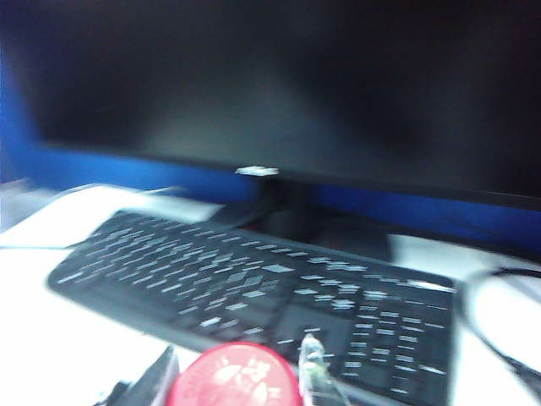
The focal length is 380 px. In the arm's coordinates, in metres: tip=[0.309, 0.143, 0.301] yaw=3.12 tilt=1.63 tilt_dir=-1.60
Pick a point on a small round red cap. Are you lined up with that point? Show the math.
Small round red cap: at (234, 375)
Going straight down, the gripper lands at: (239, 351)
Offset right in the image ≈ 0.000 m
Offset up in the image ≈ -0.009 m
Image right, in the arm's axes = (cos(yaw), sin(yaw)) = (cos(3.12), sin(3.12)) = (-1.000, 0.022)
Image up, in the arm's axes = (-sin(yaw), cos(yaw)) = (-0.022, -1.000)
Move = offset right * image right + offset up * image up = 0.000 * (-1.000, 0.022) + (-0.009) * (-0.022, -1.000) = (0.000, 0.009) m
Target = tip + move = (0.309, 0.143) + (0.000, 0.009) = (0.309, 0.152) m
Distance to move = sqrt(0.000^2 + 0.009^2) = 0.009 m
Lined up (within 0.02 m)? 0.009 < 0.02, so yes
